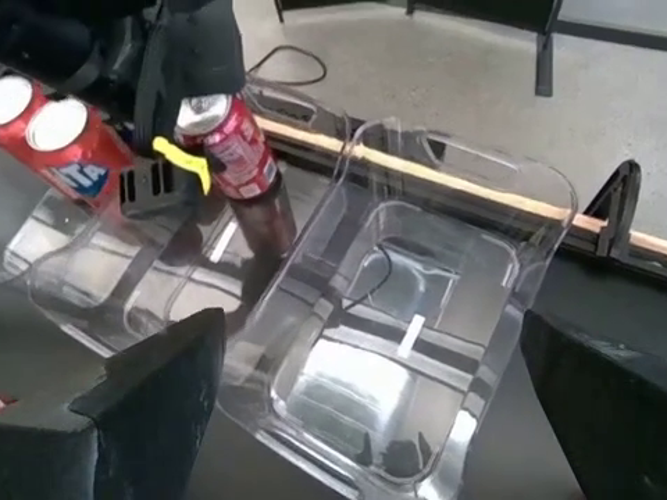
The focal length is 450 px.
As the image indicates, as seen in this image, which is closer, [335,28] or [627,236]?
[627,236]

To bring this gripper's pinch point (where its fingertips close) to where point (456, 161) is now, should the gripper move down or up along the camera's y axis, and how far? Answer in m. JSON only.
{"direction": "up", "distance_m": 0.092}

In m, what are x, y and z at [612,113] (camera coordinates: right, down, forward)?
(0.885, -0.435, 1.435)

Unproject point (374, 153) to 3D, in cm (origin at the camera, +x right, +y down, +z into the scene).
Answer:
(3.9, -9.2, 43.0)

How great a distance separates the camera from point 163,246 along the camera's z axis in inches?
18.32

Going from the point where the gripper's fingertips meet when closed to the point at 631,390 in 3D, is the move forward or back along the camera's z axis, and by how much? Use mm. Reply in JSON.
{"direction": "back", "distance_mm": 37}

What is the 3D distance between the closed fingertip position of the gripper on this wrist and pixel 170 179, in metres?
0.234

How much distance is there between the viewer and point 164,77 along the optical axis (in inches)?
10.83

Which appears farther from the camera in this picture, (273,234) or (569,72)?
(569,72)

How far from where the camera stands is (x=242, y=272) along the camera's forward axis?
44.0cm

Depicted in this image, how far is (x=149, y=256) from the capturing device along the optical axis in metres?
0.462

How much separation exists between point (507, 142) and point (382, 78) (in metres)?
0.512

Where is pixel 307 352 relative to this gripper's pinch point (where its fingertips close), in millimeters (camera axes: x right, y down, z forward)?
(-32, 71, 288)

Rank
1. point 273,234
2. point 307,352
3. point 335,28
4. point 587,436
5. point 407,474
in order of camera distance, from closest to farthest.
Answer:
point 587,436
point 407,474
point 307,352
point 273,234
point 335,28

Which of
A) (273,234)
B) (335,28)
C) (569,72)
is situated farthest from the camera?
(335,28)

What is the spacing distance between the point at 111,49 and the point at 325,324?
0.264 meters

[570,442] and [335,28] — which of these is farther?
[335,28]

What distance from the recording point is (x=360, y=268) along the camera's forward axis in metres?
0.424

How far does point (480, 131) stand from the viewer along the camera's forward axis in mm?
1481

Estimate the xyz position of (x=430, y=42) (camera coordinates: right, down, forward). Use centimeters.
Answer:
(36.0, -77.8, 169.2)

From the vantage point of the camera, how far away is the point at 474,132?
1.484 m

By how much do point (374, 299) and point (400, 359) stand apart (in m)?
0.058

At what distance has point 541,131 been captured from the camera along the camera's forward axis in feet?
4.747

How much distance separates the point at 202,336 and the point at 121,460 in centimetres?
2.9

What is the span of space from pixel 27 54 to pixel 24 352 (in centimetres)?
32.6

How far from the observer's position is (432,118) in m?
1.533

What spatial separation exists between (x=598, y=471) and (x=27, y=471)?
8.8cm
